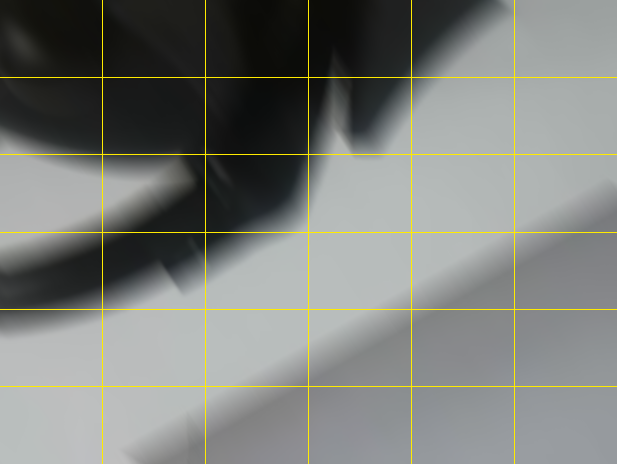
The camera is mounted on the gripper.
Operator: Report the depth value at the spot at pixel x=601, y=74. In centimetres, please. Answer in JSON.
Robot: {"value_cm": 34.4}
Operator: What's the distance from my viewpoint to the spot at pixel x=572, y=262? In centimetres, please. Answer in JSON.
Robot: {"value_cm": 52.0}
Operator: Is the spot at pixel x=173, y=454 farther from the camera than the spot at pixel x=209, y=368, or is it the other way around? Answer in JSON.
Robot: {"value": "spot at pixel x=173, y=454"}
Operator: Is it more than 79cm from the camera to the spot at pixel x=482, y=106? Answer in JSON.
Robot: {"value": false}
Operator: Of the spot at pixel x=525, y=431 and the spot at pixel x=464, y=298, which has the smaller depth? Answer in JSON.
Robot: {"value": "spot at pixel x=525, y=431"}
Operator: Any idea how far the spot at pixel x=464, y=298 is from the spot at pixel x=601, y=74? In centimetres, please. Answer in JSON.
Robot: {"value_cm": 24.6}
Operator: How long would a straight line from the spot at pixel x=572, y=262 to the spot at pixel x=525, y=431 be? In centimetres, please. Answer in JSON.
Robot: {"value_cm": 12.6}
